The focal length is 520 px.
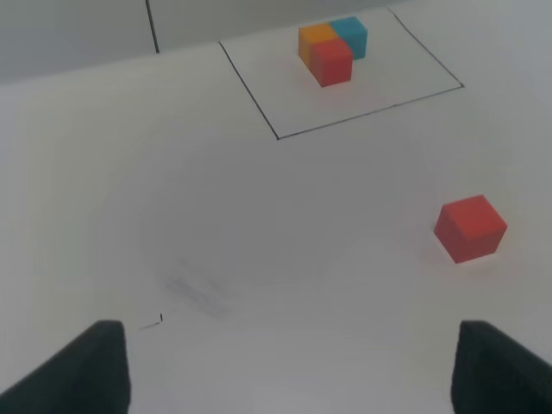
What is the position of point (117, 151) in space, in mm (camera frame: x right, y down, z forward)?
(-180, -65, 581)

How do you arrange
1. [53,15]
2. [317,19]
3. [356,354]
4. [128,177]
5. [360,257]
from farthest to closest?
[317,19], [53,15], [128,177], [360,257], [356,354]

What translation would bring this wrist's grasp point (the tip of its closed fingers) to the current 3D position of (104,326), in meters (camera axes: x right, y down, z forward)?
(-0.042, -0.005, -0.010)

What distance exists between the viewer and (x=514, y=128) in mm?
589

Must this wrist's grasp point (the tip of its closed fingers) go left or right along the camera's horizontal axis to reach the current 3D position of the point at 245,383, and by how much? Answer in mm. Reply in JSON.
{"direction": "left", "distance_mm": 31}

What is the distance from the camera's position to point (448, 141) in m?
0.579

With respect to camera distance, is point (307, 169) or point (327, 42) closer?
point (307, 169)

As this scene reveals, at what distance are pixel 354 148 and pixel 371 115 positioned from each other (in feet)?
0.199

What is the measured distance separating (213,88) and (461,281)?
37.4 centimetres

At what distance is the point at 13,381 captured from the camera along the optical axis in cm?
41.2

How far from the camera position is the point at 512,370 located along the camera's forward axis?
96 millimetres

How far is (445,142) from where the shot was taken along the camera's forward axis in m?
0.577

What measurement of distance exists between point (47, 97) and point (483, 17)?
0.592 metres

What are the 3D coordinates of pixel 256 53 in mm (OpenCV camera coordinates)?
(-32, -209, 698)

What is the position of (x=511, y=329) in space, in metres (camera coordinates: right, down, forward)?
(0.189, 0.098, 0.431)

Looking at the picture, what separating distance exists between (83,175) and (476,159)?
417mm

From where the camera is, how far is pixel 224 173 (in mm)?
554

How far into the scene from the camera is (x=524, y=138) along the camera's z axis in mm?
578

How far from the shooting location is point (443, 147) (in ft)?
1.879

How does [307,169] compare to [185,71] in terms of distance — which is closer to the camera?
[307,169]

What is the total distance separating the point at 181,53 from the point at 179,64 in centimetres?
2.3

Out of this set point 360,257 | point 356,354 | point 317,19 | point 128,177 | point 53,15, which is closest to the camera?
point 356,354

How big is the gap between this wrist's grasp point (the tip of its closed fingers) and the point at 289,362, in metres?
0.307

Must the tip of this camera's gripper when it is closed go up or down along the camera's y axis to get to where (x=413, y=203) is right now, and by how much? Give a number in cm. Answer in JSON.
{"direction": "up", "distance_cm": 3.6}

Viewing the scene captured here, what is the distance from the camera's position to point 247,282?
1.530 ft

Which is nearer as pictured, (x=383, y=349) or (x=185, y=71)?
(x=383, y=349)

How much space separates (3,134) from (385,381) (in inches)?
19.46
